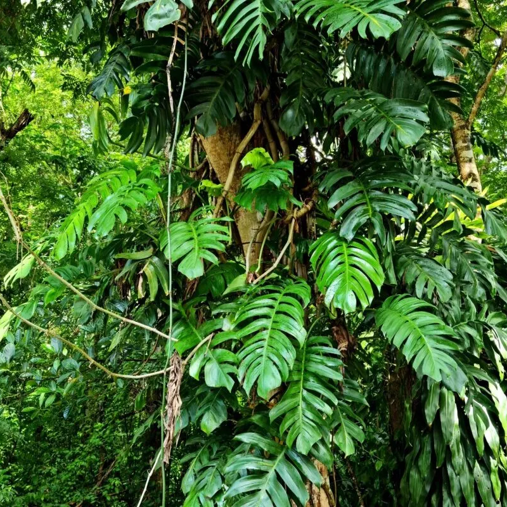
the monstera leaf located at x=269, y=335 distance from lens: 9.7 feet
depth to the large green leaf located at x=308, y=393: 9.9 feet
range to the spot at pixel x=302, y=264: 12.0 feet
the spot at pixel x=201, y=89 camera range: 11.3 feet
